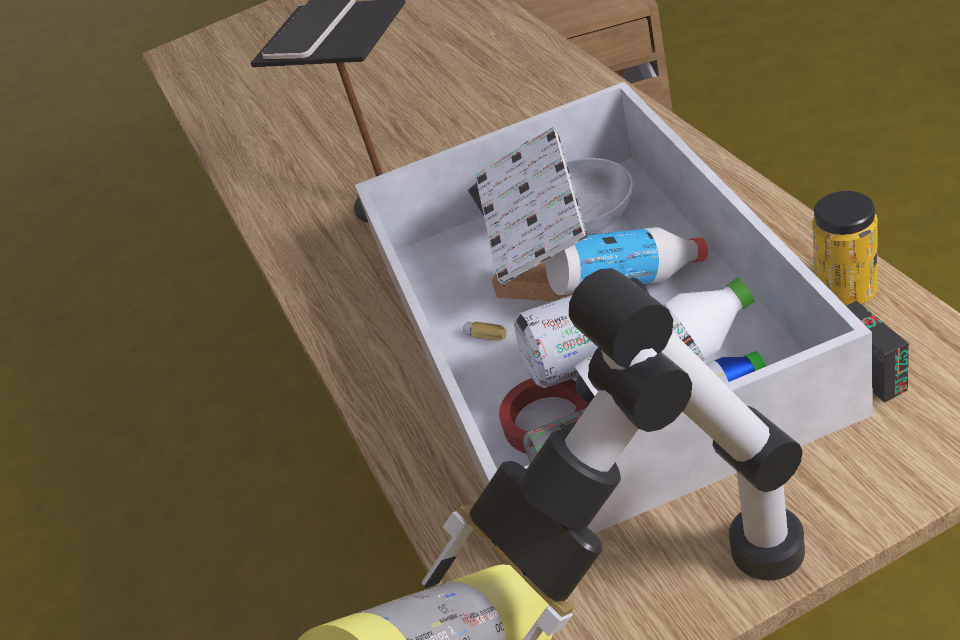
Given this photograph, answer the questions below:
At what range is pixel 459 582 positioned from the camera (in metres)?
0.892

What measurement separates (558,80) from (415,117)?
0.244 m

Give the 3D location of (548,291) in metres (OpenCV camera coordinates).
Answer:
(0.086, -0.036, 1.402)

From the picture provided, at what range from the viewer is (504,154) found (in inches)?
60.52

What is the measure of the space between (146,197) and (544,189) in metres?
2.130

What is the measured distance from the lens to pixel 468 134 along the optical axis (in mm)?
1767

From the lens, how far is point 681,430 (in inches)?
42.59

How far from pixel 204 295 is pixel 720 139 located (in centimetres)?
133.6

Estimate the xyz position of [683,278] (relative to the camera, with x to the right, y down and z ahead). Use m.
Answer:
(0.254, -0.052, 1.386)

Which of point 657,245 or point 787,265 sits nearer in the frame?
point 787,265

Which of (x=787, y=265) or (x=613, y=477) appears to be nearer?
(x=613, y=477)

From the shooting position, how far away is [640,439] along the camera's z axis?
107.1 cm

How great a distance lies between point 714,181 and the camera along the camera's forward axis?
52.13 inches

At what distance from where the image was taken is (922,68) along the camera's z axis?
2.770 metres

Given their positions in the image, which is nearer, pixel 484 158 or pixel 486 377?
pixel 486 377

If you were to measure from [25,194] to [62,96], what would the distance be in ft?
2.031

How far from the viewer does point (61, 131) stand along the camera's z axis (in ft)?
11.978
